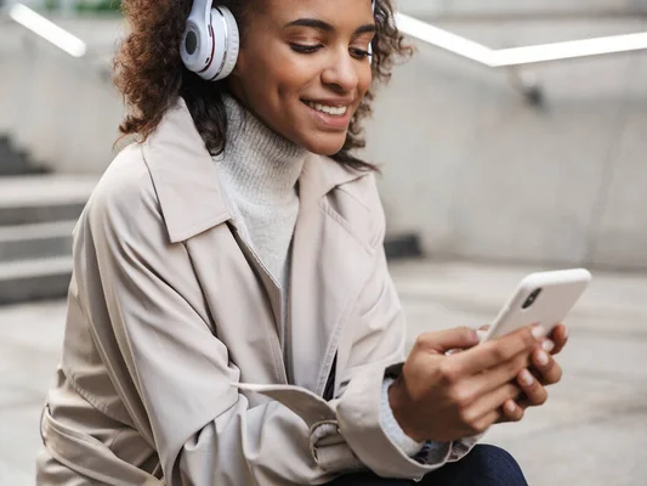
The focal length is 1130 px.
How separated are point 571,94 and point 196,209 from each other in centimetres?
523

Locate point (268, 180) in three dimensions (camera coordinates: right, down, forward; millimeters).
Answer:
(-94, -108, 1955)

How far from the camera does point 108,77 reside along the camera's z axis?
9.49m

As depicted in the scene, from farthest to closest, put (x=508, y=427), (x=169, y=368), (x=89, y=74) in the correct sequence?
(x=89, y=74)
(x=508, y=427)
(x=169, y=368)

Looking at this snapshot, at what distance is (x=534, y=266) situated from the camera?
6.73 meters

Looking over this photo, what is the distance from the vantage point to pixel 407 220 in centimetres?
764

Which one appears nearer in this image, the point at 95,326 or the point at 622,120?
the point at 95,326

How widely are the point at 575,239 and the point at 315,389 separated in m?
4.92

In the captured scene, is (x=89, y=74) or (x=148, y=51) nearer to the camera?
(x=148, y=51)

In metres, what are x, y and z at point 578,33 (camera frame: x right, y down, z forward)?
(1.49, -1.23, 6.65)

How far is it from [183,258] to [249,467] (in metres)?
0.35

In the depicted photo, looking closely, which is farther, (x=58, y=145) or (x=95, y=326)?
(x=58, y=145)

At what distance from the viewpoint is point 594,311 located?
5303 mm

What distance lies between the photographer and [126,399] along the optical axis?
1.78m

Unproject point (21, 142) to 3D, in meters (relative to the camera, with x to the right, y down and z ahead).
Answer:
(-2.72, -0.90, 10.16)

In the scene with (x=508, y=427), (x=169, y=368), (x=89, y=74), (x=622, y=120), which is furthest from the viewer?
(x=89, y=74)

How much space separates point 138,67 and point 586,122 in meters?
5.04

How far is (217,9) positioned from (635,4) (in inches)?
199

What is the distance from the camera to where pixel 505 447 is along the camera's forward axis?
3416mm

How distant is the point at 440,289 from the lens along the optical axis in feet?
20.0

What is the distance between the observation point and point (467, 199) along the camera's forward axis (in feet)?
23.8

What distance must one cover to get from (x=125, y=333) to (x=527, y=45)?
5608 millimetres

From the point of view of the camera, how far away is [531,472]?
3.18 m
